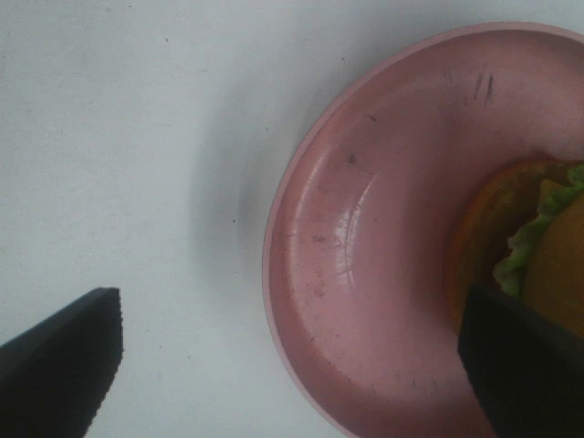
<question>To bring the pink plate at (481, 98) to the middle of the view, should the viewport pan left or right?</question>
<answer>right</answer>
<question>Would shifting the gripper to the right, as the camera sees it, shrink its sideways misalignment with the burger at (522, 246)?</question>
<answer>yes</answer>
